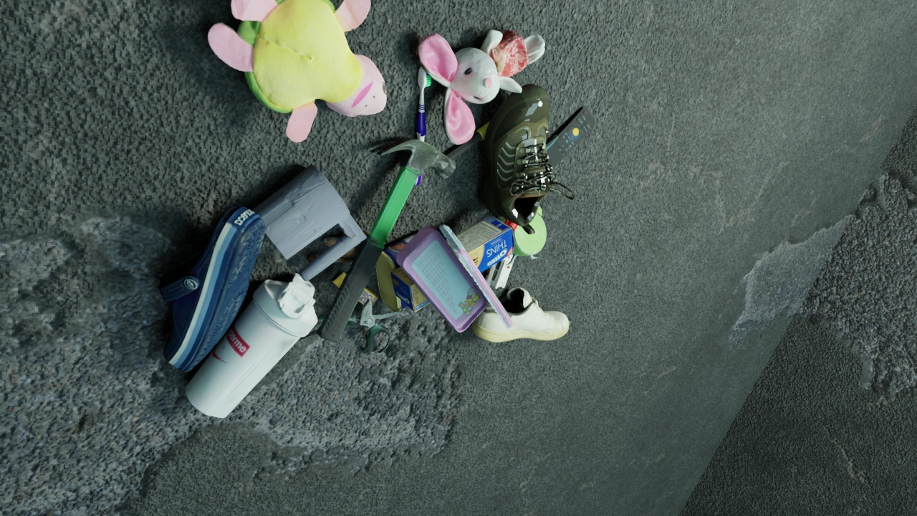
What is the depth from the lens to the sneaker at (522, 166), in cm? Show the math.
Edge pixels: (498, 108), (529, 231)
Physical span across the view: about 19.7 cm
Apparent span = sqrt((529 - 498)^2 + (231 - 108)^2) = 127 px
Focal length: about 660 px
Depth = focal length * physical span / apparent span = 660 * 19.7 / 127 = 102.4 cm
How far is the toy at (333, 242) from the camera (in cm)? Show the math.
Edge pixels: (307, 254), (357, 255)
Physical span across the view: about 7.3 cm
Apparent span = sqrt((357 - 307)^2 + (255 - 254)^2) = 50 px
Depth = focal length * physical span / apparent span = 660 * 7.3 / 50 = 96.4 cm
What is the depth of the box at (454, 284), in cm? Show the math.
Edge pixels: (433, 227), (506, 325)
Physical span across the view: about 17.9 cm
Apparent span = sqrt((506 - 433)^2 + (325 - 227)^2) = 122 px
Depth = focal length * physical span / apparent span = 660 * 17.9 / 122 = 96.8 cm
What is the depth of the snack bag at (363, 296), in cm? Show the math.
Edge pixels: (337, 276), (374, 303)
Physical span across the view: about 7.2 cm
Apparent span = sqrt((374 - 337)^2 + (303 - 276)^2) = 46 px
Depth = focal length * physical span / apparent span = 660 * 7.2 / 46 = 103.3 cm
